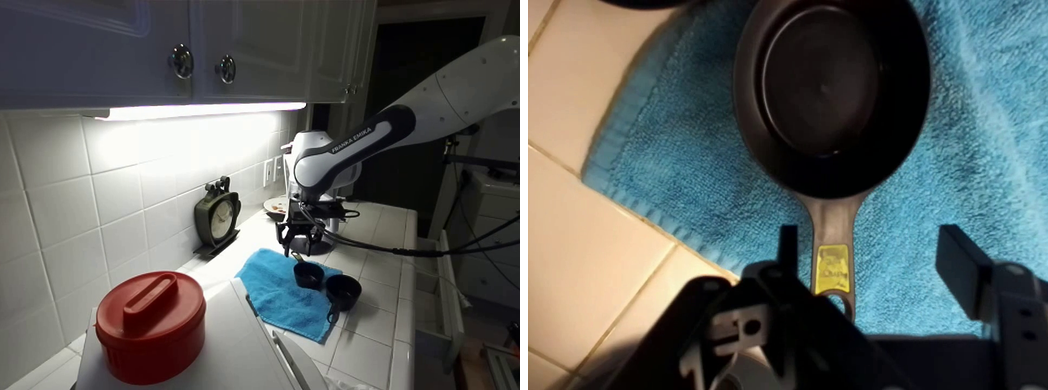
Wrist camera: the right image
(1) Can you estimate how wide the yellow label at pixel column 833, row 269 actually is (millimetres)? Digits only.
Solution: 15
